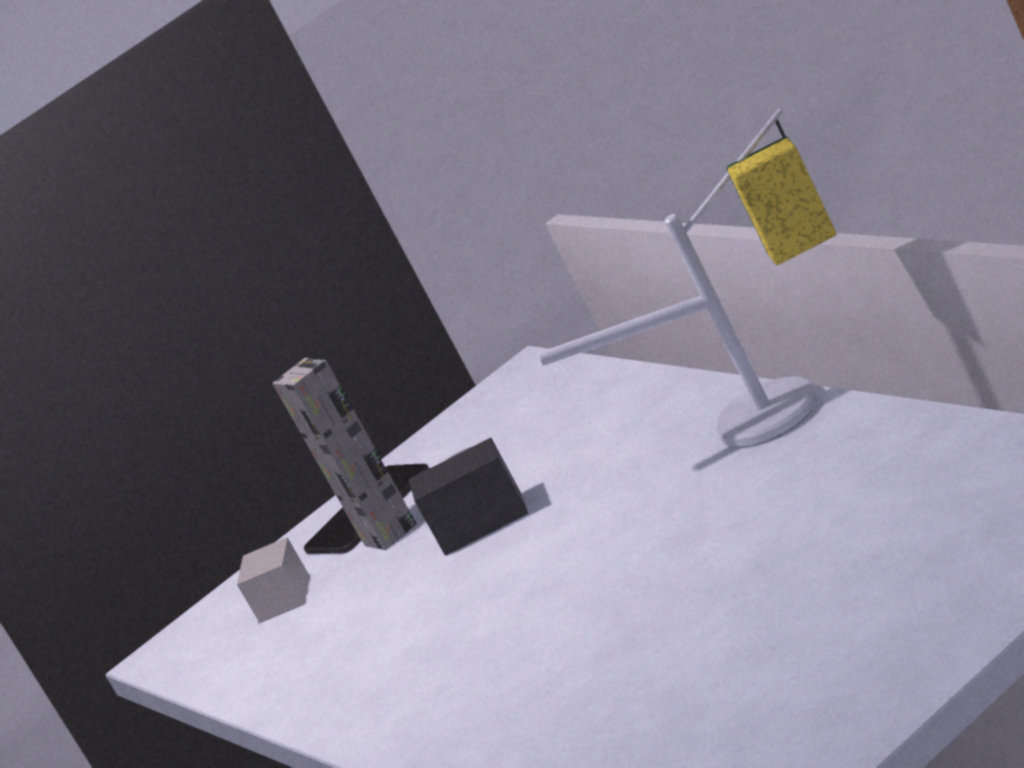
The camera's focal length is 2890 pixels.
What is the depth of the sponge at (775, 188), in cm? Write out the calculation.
Real size: about 10.6 cm
Endpoints: (757, 150), (805, 250)
Apparent size = sqrt((805 - 757)^2 + (250 - 150)^2) = 111 px
Distance from the camera = focal length * real size / apparent size = 2890 * 10.6 / 111 = 276.0 cm
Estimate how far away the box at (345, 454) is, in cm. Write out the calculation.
Real size: about 21.1 cm
Endpoints: (295, 365), (394, 541)
Apparent size = sqrt((394 - 295)^2 + (541 - 365)^2) = 202 px
Distance from the camera = focal length * real size / apparent size = 2890 * 21.1 / 202 = 301.9 cm
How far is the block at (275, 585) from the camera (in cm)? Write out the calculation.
Real size: about 7.2 cm
Endpoints: (260, 549), (286, 611)
Apparent size = sqrt((286 - 260)^2 + (611 - 549)^2) = 67 px
Distance from the camera = focal length * real size / apparent size = 2890 * 7.2 / 67 = 310.6 cm
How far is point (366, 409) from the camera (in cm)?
337.9
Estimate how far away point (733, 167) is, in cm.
270.9
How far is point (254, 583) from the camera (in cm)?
292.3
